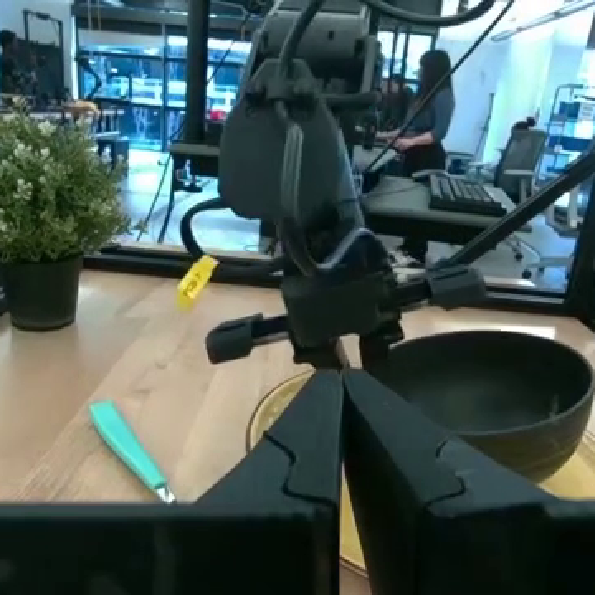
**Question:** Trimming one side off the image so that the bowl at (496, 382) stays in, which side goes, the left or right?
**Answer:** left

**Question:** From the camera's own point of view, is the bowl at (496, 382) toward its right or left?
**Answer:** right

